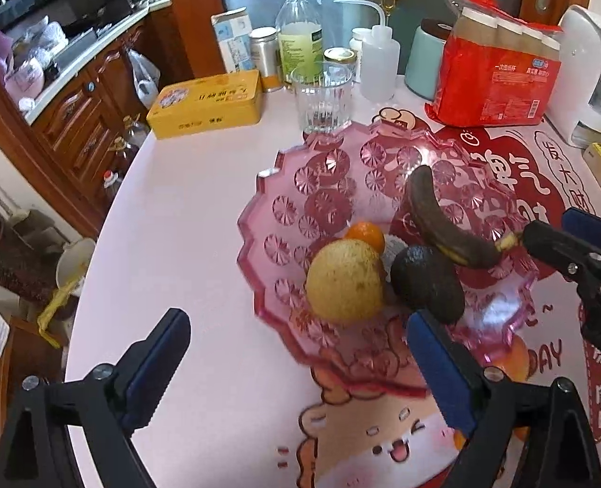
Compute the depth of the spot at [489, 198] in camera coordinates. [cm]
25.9cm.
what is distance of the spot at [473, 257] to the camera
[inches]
9.1in.
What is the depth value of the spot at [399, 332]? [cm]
24.2cm.
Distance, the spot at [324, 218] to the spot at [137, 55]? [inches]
66.4in.
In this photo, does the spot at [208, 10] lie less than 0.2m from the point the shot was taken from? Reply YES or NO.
NO.
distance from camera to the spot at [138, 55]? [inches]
47.7in.
